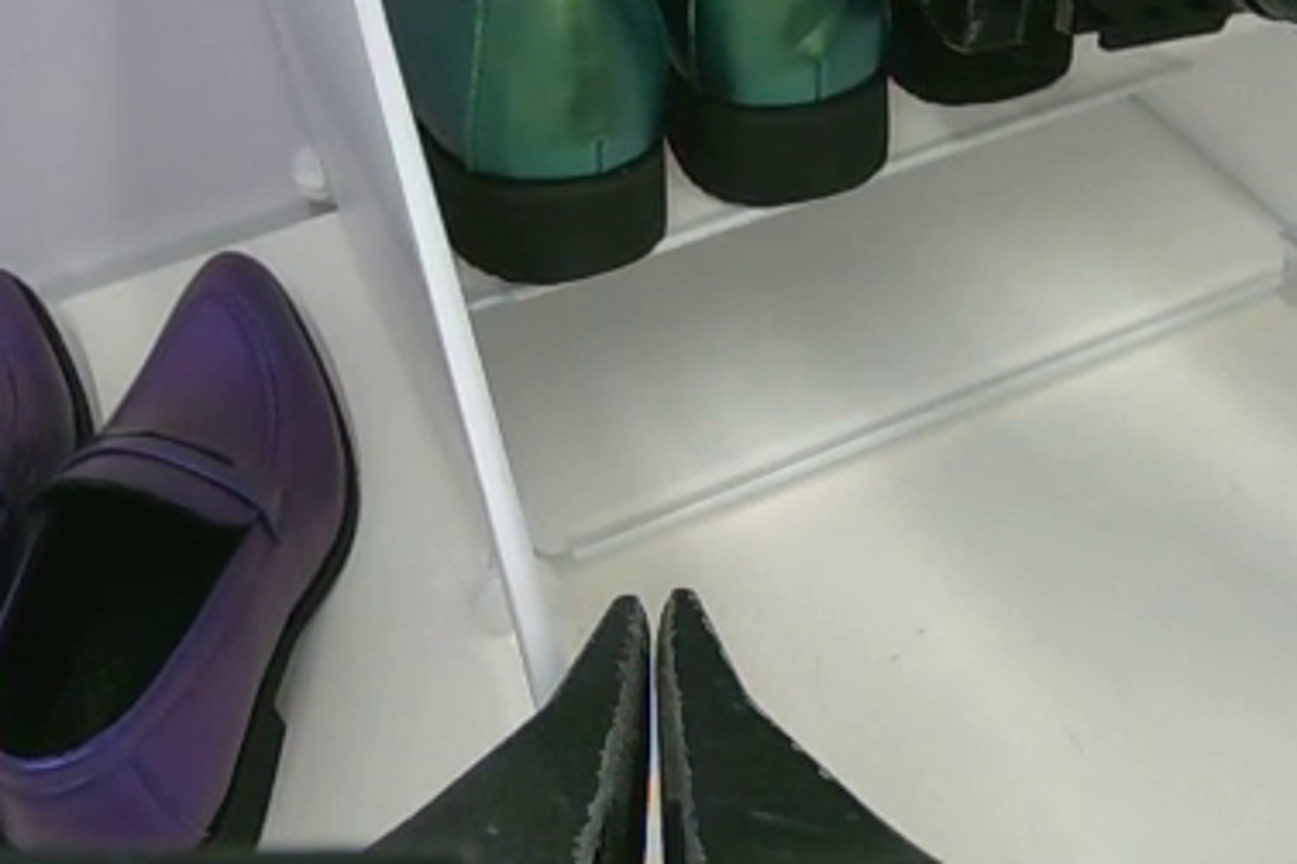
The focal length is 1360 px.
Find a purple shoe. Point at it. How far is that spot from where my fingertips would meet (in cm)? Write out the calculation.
Where the fingertips would meet: pixel (643, 623), depth: about 14.9 cm
Purple shoe: pixel (194, 531), depth: about 49.1 cm
Ahead = object depth - fingertip depth = 49.1 - 14.9 = 34.2 cm
Right of the fingertips: about -16.7 cm
Down from the fingertips: about 1.0 cm
Distance = sqrt(ahead^2 + right^2 + down^2) = sqrt(34.2^2 + (-16.7)^2 + 1.0^2) = 38.1 cm
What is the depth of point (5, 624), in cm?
45.4
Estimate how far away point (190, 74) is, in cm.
65.3
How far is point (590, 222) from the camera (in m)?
0.434
